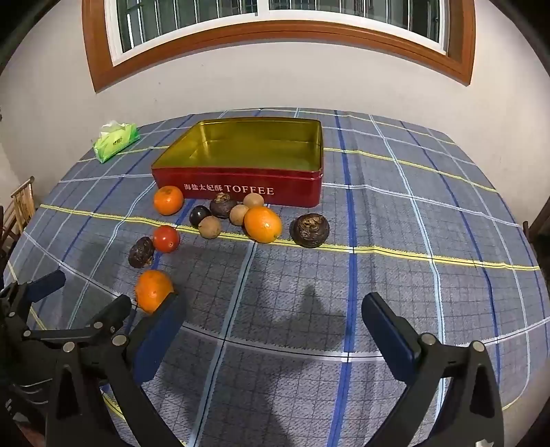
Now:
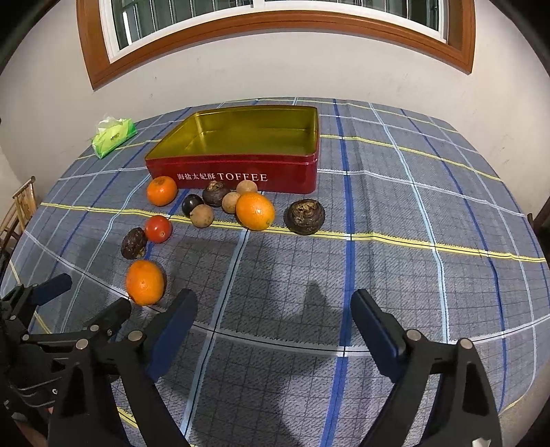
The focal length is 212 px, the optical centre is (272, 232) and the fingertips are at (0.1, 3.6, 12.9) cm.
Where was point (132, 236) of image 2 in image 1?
[141, 245]
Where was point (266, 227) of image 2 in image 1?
[273, 240]
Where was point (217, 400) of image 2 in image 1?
[229, 405]
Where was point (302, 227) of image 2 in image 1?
[308, 240]
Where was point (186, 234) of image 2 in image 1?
[194, 245]
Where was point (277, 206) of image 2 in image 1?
[283, 219]
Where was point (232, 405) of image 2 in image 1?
[243, 409]
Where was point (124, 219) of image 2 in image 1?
[129, 226]
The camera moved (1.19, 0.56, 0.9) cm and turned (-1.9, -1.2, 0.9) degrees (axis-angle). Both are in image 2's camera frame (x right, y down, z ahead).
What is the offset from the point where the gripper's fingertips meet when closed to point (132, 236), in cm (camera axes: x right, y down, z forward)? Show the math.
In image 1: (141, 245)
Lens distortion: too large to triangulate
Depth by eye: about 19.1 cm
Right of the camera: about -15.1 cm
Down from the camera: about 0.4 cm
From the fingertips = (right, down, depth) - fingertips = (-15.1, 0.4, 19.1) - (0.1, 3.6, 12.9) = (-15.2, -3.2, 6.2) cm
Is that point where the fingertips would close? no
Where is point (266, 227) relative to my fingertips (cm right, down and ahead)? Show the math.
In image 1: (273, 240)
Lens distortion: small
Without the rotation = (273, 240) rotated by (1.9, 1.2, -0.9) degrees = (278, 233)
Parallax in x = 278 - 266 = 12 px
Pixels from centre = 278 - 272 = 6 px
Depth = (focal length * move right - pixels from centre * move ahead) / parallax = (212 * 1.19 - 6 * 0.9) / 12 = (252.28 - 5.4) / 12 = 246.88 / 12 = 20.6 cm
Right of the camera = (x - centre x) * depth / focal length = (266 - 272) * 20.6 / 212 = -0.6 cm
Down from the camera = (y - centre y) * depth / focal length = (227 - 232) * 20.6 / 212 = -0.5 cm
From the fingertips = (right, down, depth) - fingertips = (-0.6, -0.5, 20.6) - (0.1, 3.6, 12.9) = (-0.7, -4.1, 7.7) cm
Is that point where the fingertips would close? no
